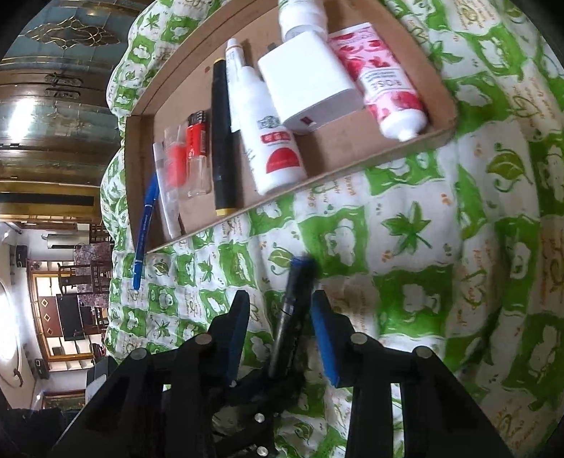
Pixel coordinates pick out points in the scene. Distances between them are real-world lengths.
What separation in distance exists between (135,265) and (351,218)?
0.203 m

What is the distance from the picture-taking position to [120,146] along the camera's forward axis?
1.425m

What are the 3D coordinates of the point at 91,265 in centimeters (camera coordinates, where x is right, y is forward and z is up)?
(-263.2, 217.9, -47.2)

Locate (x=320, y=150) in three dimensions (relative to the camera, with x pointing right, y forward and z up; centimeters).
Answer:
(2.3, 12.3, 4.7)

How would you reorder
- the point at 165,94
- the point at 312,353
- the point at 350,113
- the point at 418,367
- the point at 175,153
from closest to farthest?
the point at 418,367 < the point at 350,113 < the point at 312,353 < the point at 175,153 < the point at 165,94

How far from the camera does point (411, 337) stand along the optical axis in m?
0.091

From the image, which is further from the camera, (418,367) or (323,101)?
(323,101)

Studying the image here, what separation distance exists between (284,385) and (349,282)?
0.089 m

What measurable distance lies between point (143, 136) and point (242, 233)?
22.2 centimetres

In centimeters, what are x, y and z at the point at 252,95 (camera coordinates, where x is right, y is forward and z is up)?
(-1.8, 11.9, 8.3)

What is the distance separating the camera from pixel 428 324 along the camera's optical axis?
0.282 ft

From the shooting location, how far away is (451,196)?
0.083m

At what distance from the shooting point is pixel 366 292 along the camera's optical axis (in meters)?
0.110

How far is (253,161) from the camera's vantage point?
11.7cm

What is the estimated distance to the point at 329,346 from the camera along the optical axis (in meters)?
0.076

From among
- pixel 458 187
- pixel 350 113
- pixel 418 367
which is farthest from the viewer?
pixel 350 113

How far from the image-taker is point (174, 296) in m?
0.233

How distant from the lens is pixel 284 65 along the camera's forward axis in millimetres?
102

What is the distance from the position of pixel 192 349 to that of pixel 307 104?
120 millimetres

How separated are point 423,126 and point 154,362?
0.491ft

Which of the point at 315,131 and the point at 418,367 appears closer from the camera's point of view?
the point at 418,367

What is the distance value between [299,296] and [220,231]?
0.316 feet

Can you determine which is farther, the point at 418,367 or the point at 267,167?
the point at 267,167
